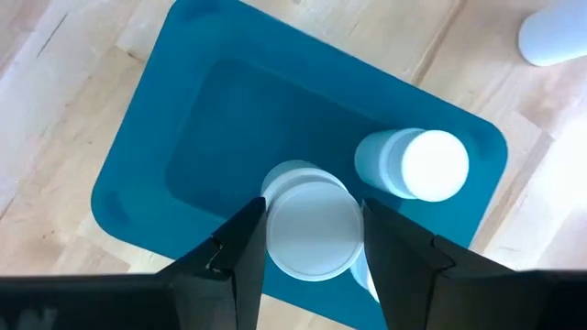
<question>If you measured straight from the white pill bottle at 311,229 to the spot at pixel 404,209 with a ruler, what would you get?
[A] 226 millimetres [B] 363 millimetres [C] 141 millimetres [D] 583 millimetres</question>
<answer>C</answer>
<question>What's the distance from my viewpoint to the spot at pixel 245,261?
[A] 65 millimetres [B] 136 millimetres [C] 284 millimetres [D] 31 millimetres</question>
<answer>A</answer>
<question>which of the spot at pixel 404,209 and the white pill bottle at 311,229 does the camera see from farther away
[A] the spot at pixel 404,209 [B] the white pill bottle at 311,229</question>
<answer>A</answer>
<question>What's the camera's distance to the spot at pixel 501,50?
[A] 127 millimetres [B] 391 millimetres [C] 72 millimetres [D] 223 millimetres</question>
<answer>D</answer>
<question>How much distance separates the camera from the spot at pixel 503,53?
[A] 337 millimetres [B] 223 millimetres [C] 148 millimetres [D] 98 millimetres</question>
<answer>B</answer>
<question>How far does the spot at pixel 443,243 sit from the spot at pixel 501,50?
[A] 105 millimetres [B] 219 millimetres [C] 945 millimetres [D] 455 millimetres</question>
<answer>B</answer>
<question>Pick the nearer of the spot at pixel 323,147 and the spot at pixel 443,243.
[A] the spot at pixel 323,147 [B] the spot at pixel 443,243</question>
<answer>B</answer>
